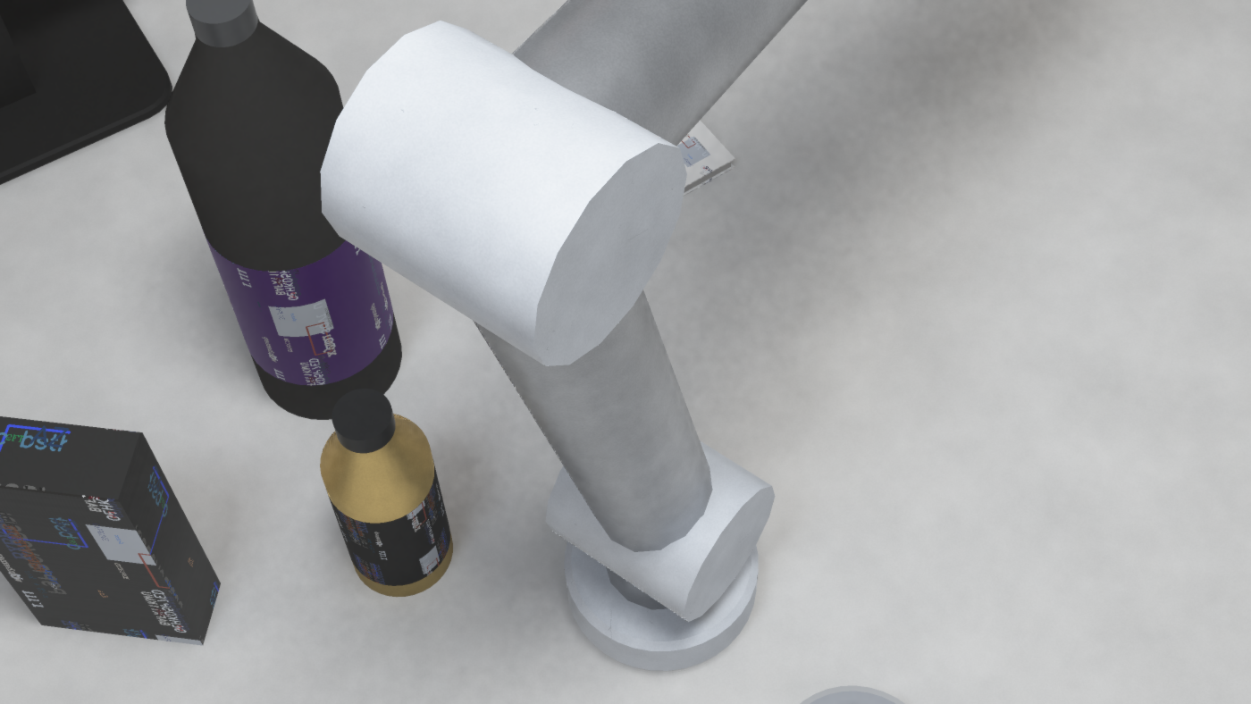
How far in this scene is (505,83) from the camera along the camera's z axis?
0.55 metres

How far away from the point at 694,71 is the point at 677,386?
0.20 meters

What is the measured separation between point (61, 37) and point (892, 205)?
1.899 ft

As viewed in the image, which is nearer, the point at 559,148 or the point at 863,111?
the point at 559,148

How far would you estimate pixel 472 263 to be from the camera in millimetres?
533

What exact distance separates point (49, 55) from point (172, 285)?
0.703ft

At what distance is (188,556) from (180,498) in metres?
0.10

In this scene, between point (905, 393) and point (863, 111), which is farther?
point (863, 111)

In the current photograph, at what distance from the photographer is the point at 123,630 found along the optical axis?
0.96 meters

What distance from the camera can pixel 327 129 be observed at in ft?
2.82

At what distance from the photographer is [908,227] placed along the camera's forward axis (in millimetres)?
1111

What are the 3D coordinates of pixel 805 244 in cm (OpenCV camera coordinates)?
(11.4, -6.8, 110.5)

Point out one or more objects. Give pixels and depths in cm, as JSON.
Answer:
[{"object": "bottle", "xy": [270, 214], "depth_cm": 87.3}]

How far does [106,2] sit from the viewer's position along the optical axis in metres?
1.22

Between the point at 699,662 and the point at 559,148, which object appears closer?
the point at 559,148

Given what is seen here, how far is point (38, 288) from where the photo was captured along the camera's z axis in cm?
110.1

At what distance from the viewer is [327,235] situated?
2.974 feet

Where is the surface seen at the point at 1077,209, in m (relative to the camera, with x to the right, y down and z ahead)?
(0.289, -0.091, 1.115)
